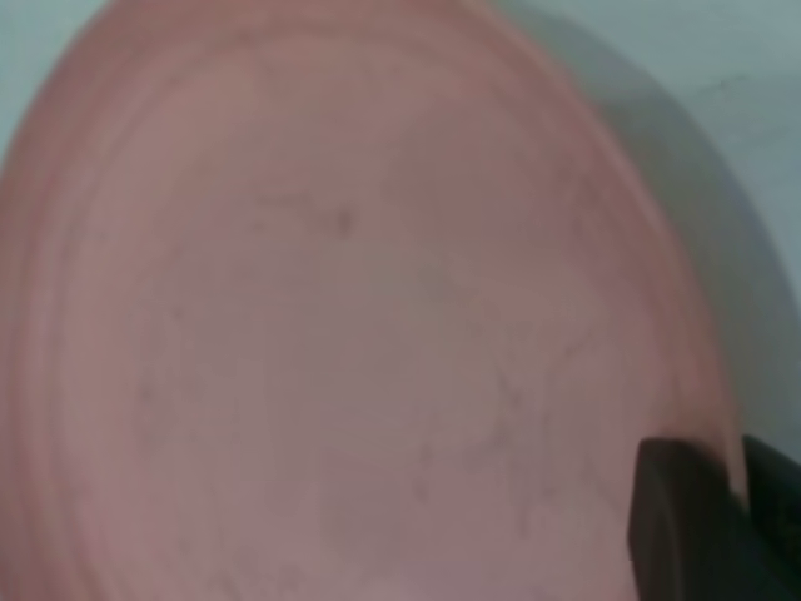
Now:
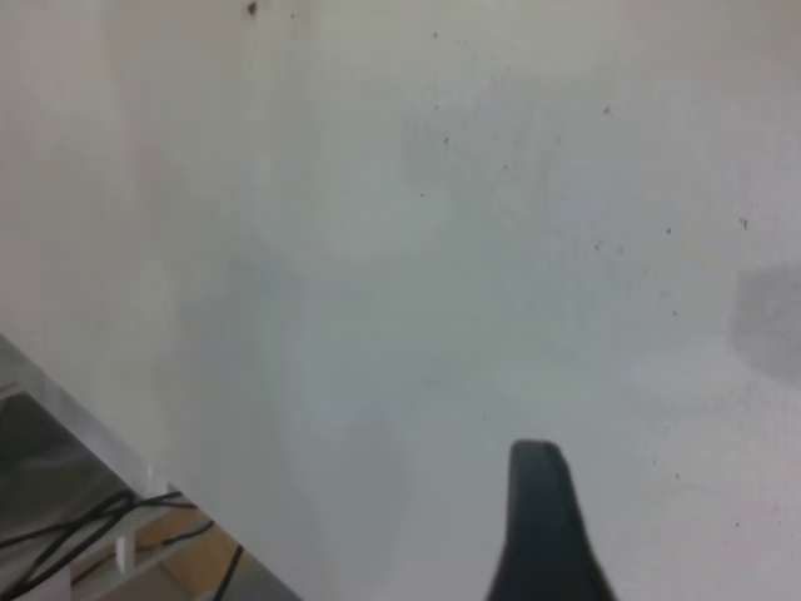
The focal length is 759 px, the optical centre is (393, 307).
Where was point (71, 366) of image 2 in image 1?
out of view
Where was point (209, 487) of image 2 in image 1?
out of view
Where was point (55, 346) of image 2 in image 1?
out of view
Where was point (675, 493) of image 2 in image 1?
out of view
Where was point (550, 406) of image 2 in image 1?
out of view
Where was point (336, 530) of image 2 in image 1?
out of view
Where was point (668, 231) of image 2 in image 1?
out of view
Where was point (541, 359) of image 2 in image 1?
out of view
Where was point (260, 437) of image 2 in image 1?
out of view
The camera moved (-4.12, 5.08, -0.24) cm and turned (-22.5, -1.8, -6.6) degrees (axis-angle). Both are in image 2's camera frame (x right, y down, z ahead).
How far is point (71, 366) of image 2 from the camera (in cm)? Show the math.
Same point in image 1: out of view, so can't triangulate
Depth ≈ 42.3 cm
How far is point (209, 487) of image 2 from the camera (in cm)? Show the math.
Same point in image 1: out of view, so can't triangulate
Depth ≈ 36.7 cm
